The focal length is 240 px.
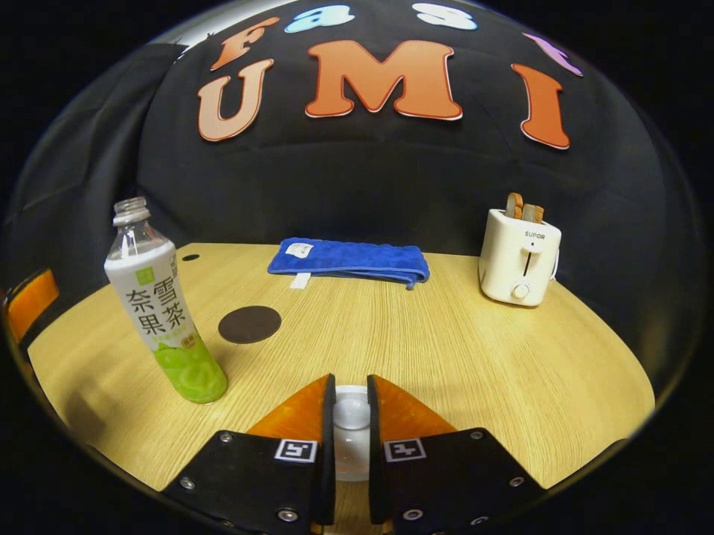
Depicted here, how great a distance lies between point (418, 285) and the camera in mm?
472

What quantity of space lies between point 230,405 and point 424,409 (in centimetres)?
18.8

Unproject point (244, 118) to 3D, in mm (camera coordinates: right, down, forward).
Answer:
(-303, -471, 481)

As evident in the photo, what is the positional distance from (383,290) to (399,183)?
0.310 m

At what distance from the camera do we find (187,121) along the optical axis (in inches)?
18.47

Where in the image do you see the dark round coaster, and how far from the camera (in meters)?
(248,324), 0.308 meters

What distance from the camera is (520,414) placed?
0.504 ft

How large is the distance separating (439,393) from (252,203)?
68.1 centimetres

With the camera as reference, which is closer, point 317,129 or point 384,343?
point 384,343

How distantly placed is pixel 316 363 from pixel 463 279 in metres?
0.393

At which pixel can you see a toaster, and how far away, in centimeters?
[519,256], 34.6 centimeters

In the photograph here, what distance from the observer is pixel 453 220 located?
0.578 m

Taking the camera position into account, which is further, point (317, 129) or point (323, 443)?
point (317, 129)

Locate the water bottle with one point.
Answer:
(163, 311)

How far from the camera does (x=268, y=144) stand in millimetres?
531

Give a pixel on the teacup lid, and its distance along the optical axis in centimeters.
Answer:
(351,413), 10.3 centimeters

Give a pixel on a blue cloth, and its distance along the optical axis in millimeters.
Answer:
[346, 261], 507 millimeters

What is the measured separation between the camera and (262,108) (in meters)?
0.471

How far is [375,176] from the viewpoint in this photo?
554 mm

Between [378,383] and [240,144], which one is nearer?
[378,383]

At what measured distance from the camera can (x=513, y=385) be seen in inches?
7.77

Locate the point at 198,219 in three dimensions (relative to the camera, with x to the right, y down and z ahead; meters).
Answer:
(-0.539, -0.192, 0.675)
